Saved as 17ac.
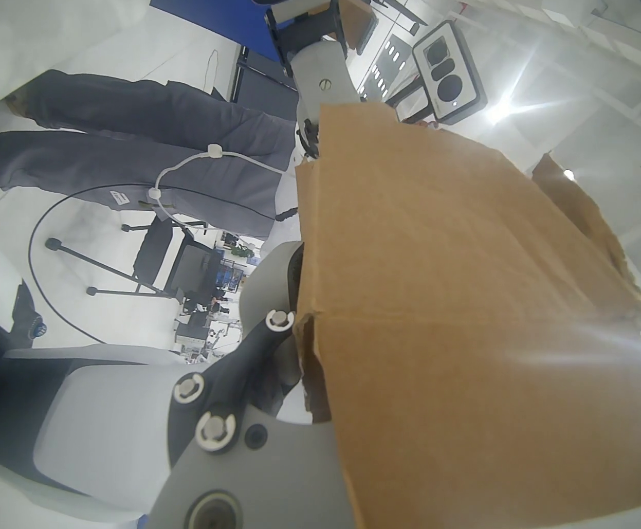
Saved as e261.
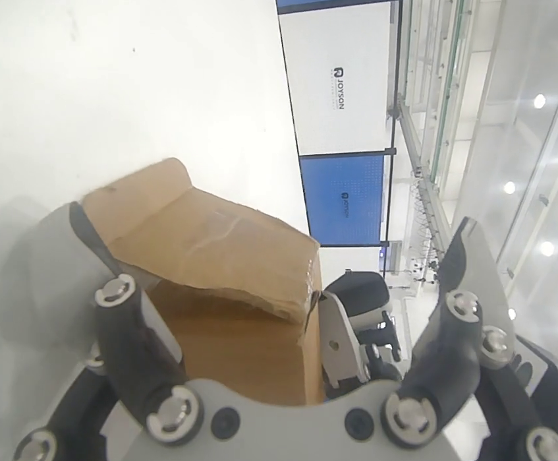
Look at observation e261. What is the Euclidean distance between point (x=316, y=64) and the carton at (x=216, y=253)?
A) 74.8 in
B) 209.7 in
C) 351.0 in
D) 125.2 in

D)

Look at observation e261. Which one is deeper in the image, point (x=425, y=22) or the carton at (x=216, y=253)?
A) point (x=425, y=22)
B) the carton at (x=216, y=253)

A)

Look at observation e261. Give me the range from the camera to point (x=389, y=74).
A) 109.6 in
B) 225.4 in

A)

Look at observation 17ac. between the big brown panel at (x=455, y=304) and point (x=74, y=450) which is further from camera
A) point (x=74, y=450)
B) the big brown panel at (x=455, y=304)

A)

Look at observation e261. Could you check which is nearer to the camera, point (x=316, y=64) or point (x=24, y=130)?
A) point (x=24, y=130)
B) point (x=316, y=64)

A)

